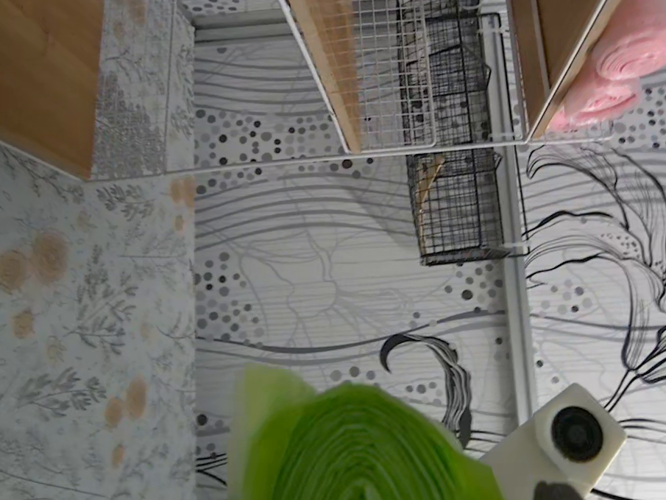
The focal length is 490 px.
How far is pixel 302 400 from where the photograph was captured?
9.0cm

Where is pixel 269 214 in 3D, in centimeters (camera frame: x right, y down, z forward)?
(-8.9, -5.1, 76.8)

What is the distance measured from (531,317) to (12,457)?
582mm

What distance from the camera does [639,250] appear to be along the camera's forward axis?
670 mm

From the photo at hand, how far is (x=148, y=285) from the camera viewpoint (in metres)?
0.58

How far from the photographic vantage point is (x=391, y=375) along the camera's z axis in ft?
2.33

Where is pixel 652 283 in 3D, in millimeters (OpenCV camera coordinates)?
(459, 45, 663)

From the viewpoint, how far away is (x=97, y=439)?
0.49 meters

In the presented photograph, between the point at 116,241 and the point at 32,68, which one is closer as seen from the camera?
the point at 32,68

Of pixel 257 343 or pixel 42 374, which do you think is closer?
pixel 42 374

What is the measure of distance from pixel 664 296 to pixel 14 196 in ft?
2.49

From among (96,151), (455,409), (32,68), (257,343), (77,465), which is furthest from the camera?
(257,343)

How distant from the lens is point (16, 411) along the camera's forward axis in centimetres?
40.0

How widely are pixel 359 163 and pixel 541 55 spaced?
16.43 inches

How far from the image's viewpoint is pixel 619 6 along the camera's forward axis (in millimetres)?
264

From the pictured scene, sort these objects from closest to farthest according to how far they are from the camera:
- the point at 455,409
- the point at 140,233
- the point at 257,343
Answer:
the point at 140,233 < the point at 455,409 < the point at 257,343

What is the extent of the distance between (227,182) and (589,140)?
552 millimetres

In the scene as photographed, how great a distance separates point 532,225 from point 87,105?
1.851ft

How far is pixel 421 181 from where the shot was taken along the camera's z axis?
1.954ft

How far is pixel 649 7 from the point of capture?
0.26 meters

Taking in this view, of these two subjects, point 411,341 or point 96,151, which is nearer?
point 96,151

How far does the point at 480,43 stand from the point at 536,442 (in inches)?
24.67

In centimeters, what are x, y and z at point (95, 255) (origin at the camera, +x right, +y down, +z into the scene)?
(-21.6, 0.4, 49.5)
